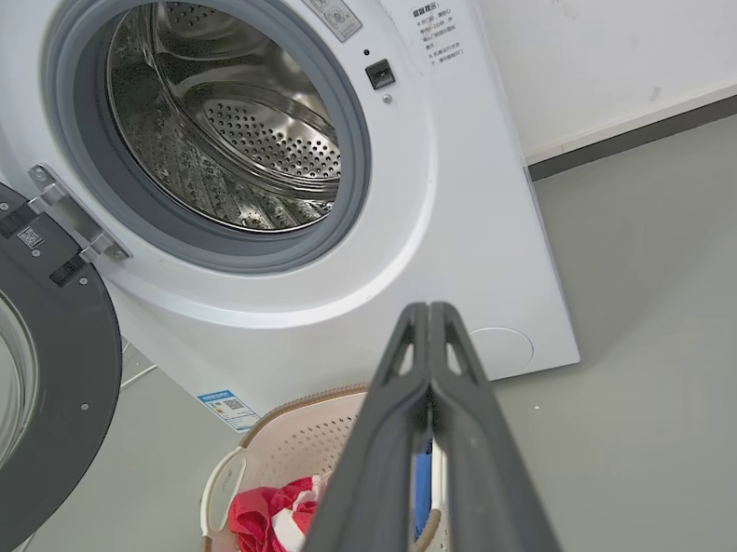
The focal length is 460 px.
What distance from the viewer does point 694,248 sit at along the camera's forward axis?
2.317 ft

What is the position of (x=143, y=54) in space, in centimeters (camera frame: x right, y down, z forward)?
(-36.0, -35.5, 78.5)

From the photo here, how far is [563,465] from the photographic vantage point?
0.553 m

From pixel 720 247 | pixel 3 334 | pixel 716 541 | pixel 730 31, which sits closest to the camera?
pixel 716 541

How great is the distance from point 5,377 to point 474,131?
1.812 feet

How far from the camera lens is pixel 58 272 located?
56.0 centimetres

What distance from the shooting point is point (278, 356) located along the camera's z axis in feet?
2.244

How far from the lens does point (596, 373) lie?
2.059 feet

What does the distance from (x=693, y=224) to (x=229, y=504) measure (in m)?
0.837

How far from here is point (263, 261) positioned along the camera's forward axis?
60.1cm

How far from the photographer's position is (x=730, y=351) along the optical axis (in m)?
0.553

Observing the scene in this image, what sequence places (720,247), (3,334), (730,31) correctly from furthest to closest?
(730,31) > (720,247) > (3,334)

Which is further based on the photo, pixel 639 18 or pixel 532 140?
pixel 532 140

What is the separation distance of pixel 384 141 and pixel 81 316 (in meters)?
0.411

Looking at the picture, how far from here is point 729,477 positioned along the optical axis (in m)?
0.452

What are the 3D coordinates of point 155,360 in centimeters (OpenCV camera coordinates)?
(-32.3, 13.0, 73.4)

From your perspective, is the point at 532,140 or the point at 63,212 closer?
the point at 63,212

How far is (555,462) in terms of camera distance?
56.2 cm

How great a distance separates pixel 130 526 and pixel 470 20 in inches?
37.67

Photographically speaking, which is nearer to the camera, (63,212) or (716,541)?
(716,541)

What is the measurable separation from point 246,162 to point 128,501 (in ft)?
2.246

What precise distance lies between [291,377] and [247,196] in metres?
0.362

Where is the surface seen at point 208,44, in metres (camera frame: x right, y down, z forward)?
(-0.264, -0.383, 0.802)
